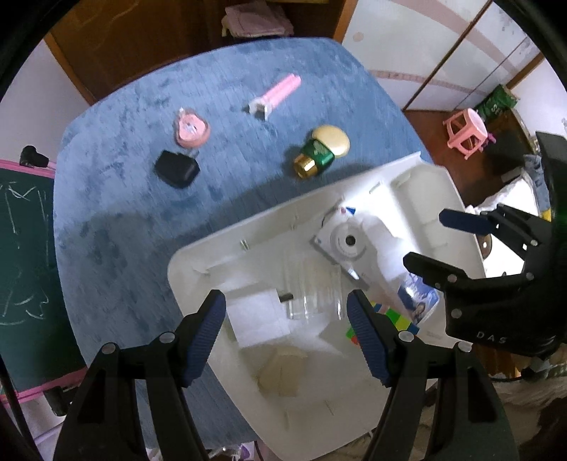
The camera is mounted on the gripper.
Depth comparison of pixel (x=207, y=325) and pixel (x=310, y=100): the farther is pixel (x=310, y=100).
Depth comparison of pixel (x=146, y=254) and pixel (x=371, y=99): the farther is pixel (x=371, y=99).
Depth comparison of pixel (x=248, y=215) and pixel (x=364, y=344): the farther is pixel (x=248, y=215).
From where the picture was taken, pixel (x=153, y=316) is about 21.6 cm away.
Measured in 3D, the distance from pixel (x=310, y=100) to pixel (x=248, y=215) is 21.1 cm.
The distance separating pixel (x=371, y=99) and pixel (x=364, y=344) is roughly 38.9 cm.
